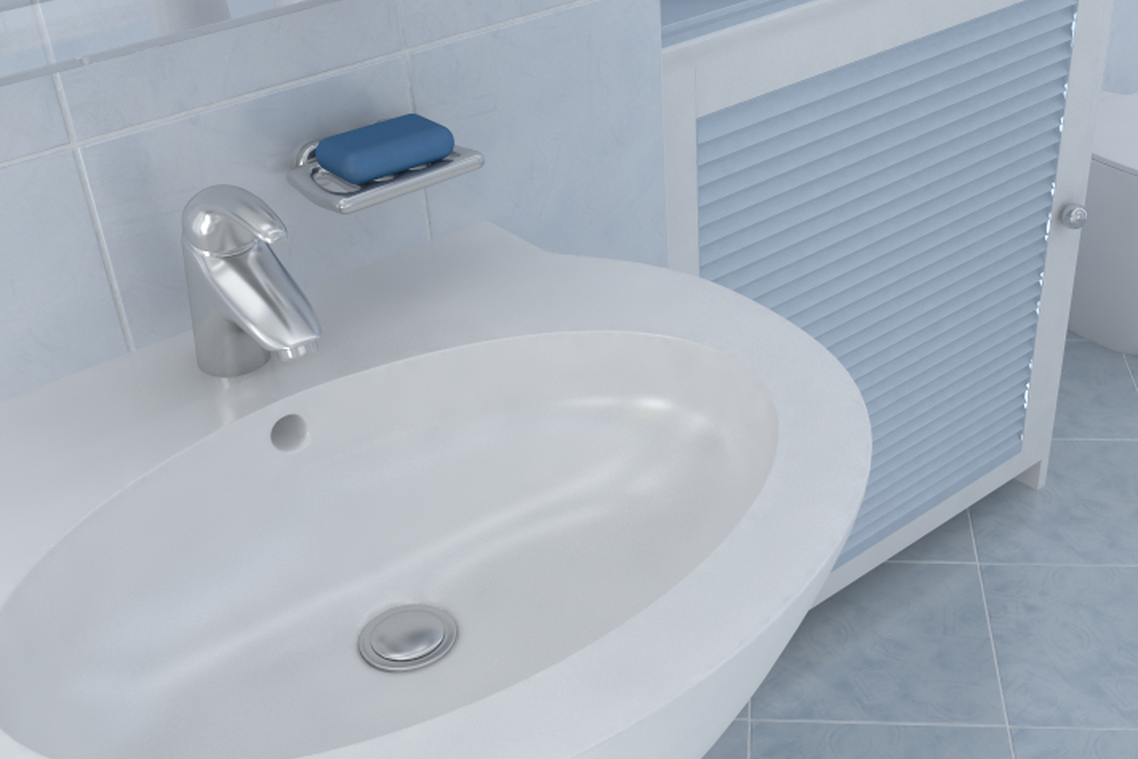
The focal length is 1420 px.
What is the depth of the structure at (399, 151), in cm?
103.6
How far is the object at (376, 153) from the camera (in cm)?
102.0
